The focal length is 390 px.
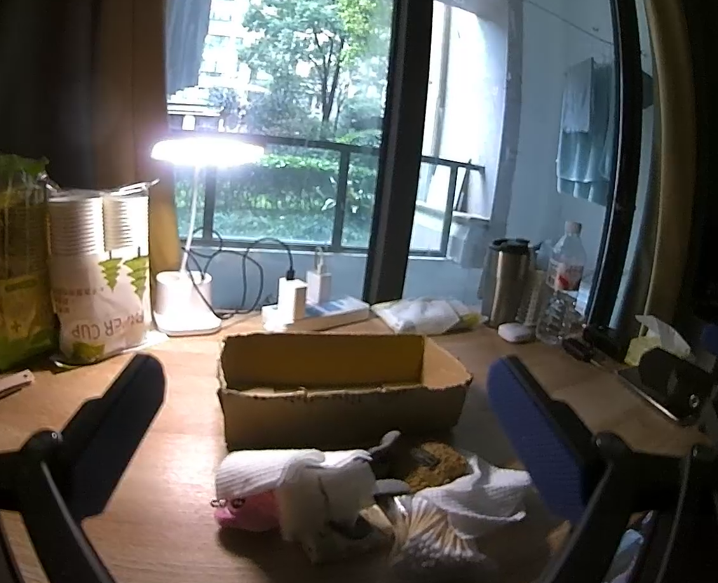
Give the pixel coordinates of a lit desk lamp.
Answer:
(192, 296)

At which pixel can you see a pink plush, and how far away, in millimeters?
(246,512), 245 millimeters

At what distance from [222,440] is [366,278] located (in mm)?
577

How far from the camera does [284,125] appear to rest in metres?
0.758

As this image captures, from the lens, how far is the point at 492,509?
10.94 inches

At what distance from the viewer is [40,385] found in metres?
0.329

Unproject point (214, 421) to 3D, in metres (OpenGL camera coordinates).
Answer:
(-0.150, -0.142, -0.380)

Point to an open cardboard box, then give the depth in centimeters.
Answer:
(338, 397), 35.0 centimeters

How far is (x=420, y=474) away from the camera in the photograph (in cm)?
31.5

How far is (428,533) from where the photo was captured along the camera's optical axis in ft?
0.803

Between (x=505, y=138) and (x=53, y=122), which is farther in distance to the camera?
(x=505, y=138)

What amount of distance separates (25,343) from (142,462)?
0.771 ft

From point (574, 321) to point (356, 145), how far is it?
0.617 metres

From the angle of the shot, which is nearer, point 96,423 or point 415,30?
point 96,423

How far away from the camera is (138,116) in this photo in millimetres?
470

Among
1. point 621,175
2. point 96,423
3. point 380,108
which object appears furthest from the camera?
point 621,175

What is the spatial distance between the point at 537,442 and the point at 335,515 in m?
0.203

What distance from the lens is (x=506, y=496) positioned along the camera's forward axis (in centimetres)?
28.6

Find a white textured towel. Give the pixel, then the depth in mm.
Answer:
[477,493], 286 mm

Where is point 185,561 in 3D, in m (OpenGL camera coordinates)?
(-0.115, -0.199, -0.209)

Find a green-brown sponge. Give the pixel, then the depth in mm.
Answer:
(442, 458), 332 mm

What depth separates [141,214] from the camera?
0.440 meters
